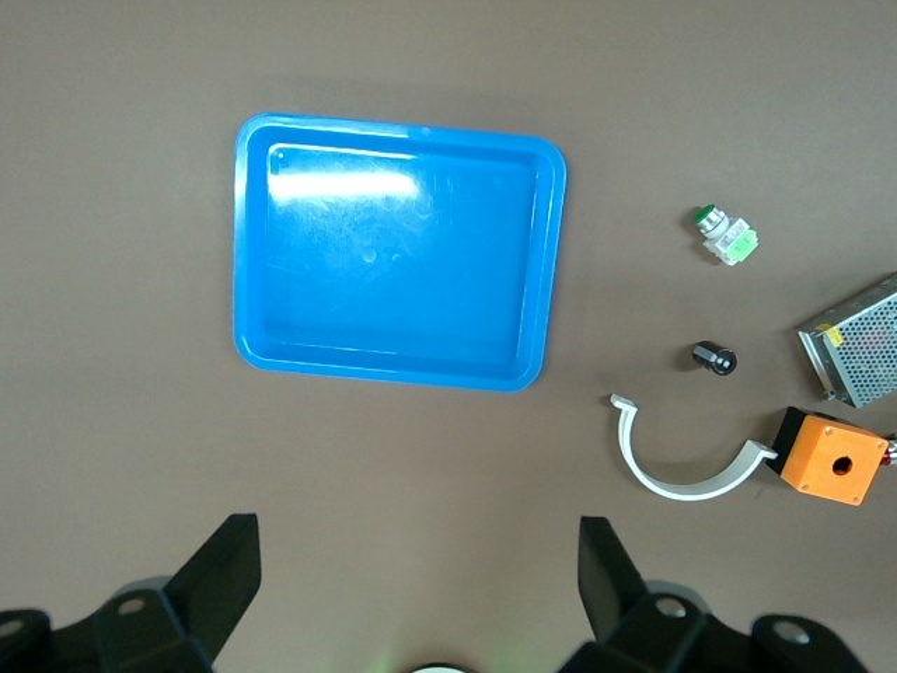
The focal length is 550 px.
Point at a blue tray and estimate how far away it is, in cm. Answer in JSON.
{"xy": [397, 244], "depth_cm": 58.6}
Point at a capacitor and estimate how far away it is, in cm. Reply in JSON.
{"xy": [708, 354], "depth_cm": 57.5}
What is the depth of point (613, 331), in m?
0.605
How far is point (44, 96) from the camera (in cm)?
55.9
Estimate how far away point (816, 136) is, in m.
0.558
